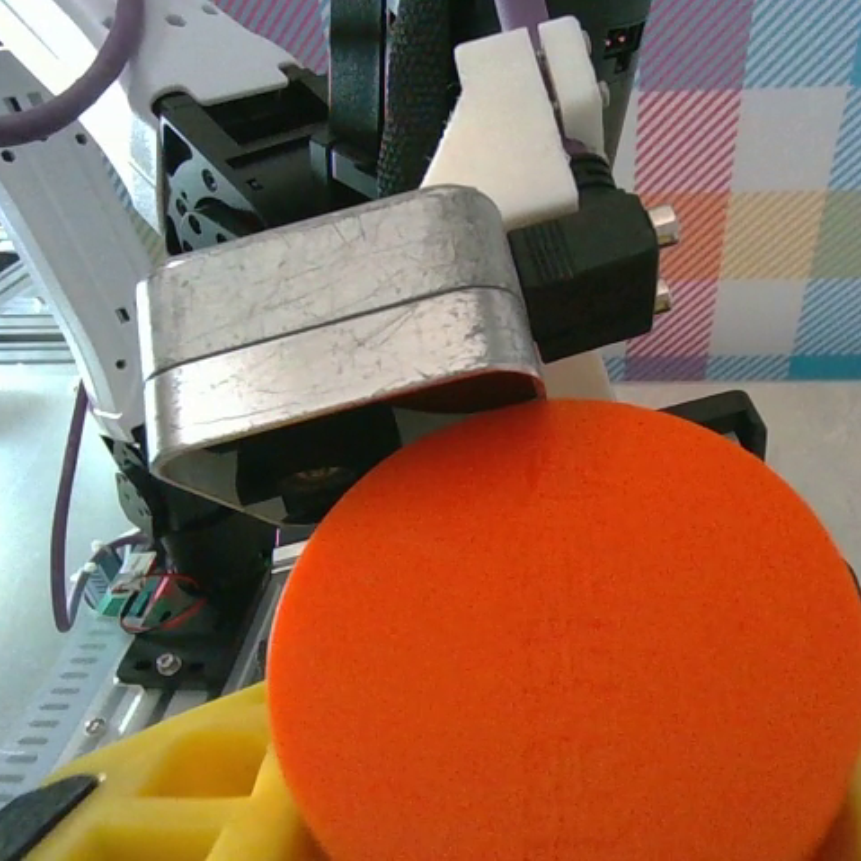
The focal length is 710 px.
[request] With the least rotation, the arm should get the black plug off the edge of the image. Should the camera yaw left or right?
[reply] Left.
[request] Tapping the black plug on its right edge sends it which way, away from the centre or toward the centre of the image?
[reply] Toward the centre.
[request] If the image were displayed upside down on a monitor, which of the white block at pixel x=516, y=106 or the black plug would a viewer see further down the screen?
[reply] The white block.
